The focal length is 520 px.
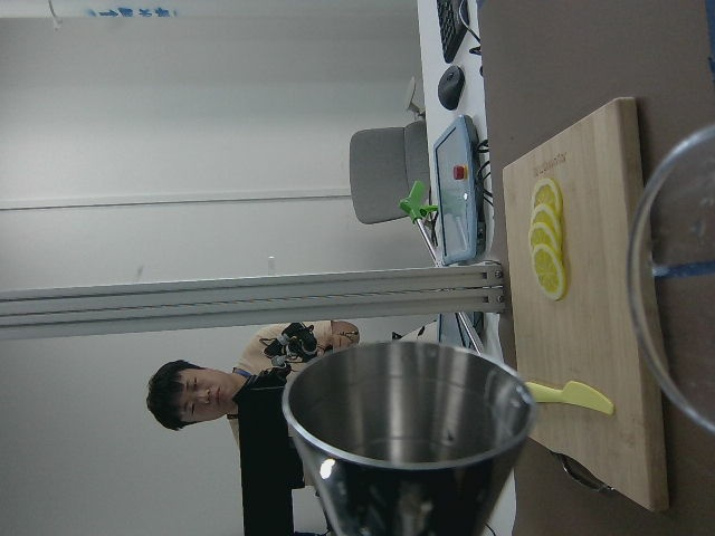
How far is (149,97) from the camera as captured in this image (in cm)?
260.7

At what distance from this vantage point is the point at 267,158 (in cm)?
264.1

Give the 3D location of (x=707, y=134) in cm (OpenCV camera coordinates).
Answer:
(23.6, -9.2, 34.9)

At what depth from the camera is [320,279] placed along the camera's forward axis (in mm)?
673

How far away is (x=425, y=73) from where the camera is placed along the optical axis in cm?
143.1

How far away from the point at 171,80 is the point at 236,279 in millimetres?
2330

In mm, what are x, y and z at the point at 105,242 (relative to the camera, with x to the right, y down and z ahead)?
(-1225, -137, 2519)

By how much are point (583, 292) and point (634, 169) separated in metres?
0.122

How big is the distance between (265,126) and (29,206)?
3.920ft

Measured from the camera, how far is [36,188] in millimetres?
2511

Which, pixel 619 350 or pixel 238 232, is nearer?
pixel 619 350

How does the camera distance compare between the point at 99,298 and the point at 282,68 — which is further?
the point at 282,68

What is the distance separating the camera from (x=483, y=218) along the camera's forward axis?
1035mm

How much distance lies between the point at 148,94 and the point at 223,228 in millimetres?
779

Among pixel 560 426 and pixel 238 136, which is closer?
pixel 560 426

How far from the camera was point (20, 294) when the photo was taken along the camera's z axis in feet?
2.087

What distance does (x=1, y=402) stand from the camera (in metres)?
2.422

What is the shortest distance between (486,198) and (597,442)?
62.8 cm

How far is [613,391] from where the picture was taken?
0.444m

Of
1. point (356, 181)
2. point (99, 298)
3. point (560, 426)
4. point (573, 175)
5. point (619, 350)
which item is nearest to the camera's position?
point (619, 350)

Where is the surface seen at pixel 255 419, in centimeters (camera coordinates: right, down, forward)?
(-24.9, 35.9, 125.7)

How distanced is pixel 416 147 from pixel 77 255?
5.528ft

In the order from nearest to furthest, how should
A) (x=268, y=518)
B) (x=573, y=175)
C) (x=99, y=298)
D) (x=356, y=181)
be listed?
(x=573, y=175) → (x=99, y=298) → (x=268, y=518) → (x=356, y=181)
